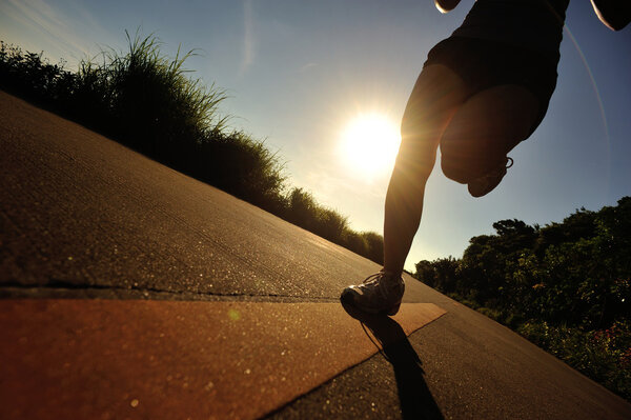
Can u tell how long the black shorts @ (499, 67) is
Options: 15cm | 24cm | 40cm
40cm
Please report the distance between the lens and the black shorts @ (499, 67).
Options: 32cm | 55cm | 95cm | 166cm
95cm
